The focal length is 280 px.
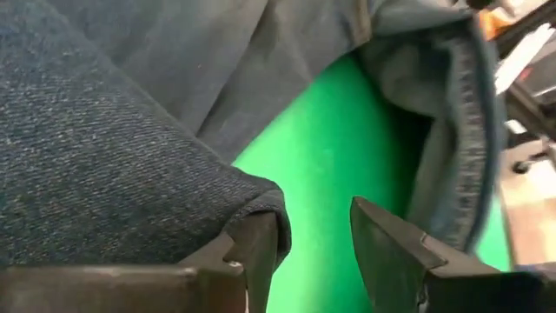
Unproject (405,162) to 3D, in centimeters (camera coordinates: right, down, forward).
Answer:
(12.4, 0.3, 27.9)

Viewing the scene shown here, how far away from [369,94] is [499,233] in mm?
229

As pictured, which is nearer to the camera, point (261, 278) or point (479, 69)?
point (261, 278)

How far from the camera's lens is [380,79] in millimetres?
280

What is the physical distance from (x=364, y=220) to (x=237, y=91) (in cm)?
13.3

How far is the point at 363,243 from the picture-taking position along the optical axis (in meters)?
0.090

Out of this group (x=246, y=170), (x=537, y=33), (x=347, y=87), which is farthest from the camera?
(x=537, y=33)

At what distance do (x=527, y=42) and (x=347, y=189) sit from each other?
1.517ft

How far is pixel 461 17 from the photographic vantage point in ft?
0.638

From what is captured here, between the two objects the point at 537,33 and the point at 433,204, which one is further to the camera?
the point at 537,33

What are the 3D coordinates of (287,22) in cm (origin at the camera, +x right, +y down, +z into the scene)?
(0.6, -10.9, 22.2)

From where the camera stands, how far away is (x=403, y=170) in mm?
272

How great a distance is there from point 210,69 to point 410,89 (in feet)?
0.596

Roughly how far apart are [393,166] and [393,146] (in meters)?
0.023

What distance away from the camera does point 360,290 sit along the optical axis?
196mm

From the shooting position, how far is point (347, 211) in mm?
218

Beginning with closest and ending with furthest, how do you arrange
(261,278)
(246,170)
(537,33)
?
(261,278) → (246,170) → (537,33)

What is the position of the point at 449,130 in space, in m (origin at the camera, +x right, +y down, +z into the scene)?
(0.128, -0.022, 0.211)

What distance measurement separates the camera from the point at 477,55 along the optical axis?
0.195m

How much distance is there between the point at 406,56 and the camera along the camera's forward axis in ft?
0.818

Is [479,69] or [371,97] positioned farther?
[371,97]

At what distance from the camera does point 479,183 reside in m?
0.186

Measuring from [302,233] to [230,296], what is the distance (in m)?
0.146
